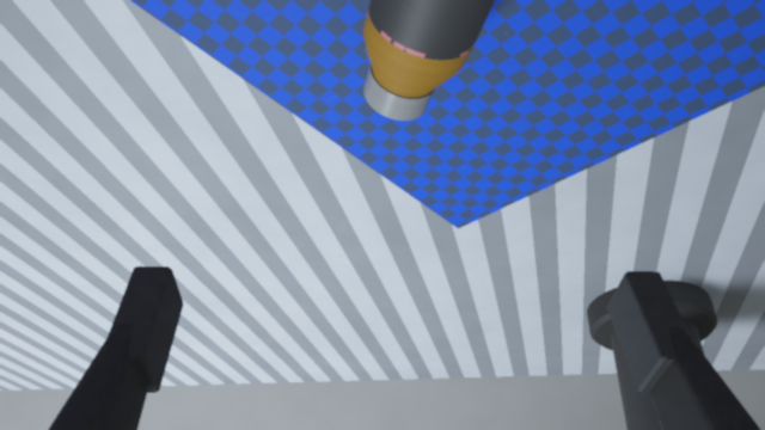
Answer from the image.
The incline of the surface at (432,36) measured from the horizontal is 2°.
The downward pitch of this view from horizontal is 36°.
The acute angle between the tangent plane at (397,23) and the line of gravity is 57°.
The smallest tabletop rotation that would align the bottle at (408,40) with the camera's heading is 11°.
